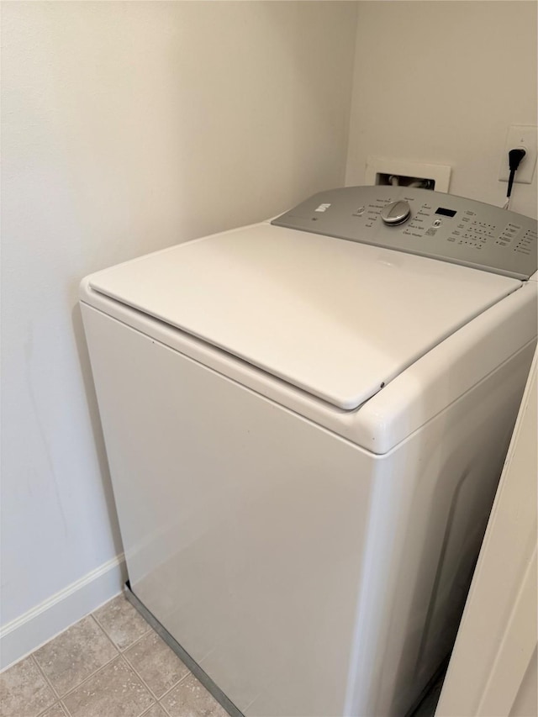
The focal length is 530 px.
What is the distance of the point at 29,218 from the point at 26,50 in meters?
0.25

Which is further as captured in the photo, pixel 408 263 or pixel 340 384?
pixel 408 263

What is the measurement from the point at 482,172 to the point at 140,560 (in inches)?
43.7

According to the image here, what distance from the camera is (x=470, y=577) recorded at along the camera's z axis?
1001mm

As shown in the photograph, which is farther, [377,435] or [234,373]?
[234,373]

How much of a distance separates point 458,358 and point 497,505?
18 cm

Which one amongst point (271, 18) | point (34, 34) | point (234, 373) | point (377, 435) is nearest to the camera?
point (377, 435)

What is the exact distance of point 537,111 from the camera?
1010mm

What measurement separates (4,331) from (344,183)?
0.90 metres

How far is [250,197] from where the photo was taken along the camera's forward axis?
1.19 metres

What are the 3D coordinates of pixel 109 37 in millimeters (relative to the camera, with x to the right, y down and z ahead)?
(-261, -526, 869)

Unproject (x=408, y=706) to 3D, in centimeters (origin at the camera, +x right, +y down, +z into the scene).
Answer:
(27, 66, 101)

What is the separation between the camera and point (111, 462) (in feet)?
3.52

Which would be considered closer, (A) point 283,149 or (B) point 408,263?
(B) point 408,263

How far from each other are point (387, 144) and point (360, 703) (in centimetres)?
114

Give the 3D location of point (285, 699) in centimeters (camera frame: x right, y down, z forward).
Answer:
(3, 58, 90)

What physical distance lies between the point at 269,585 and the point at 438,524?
0.27 m

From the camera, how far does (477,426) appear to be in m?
0.74

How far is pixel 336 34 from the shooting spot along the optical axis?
1200 mm

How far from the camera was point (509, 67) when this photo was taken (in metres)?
1.02

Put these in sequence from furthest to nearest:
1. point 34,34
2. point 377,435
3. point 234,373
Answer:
1. point 34,34
2. point 234,373
3. point 377,435

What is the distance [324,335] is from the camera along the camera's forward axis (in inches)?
26.3

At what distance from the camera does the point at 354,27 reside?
123 centimetres
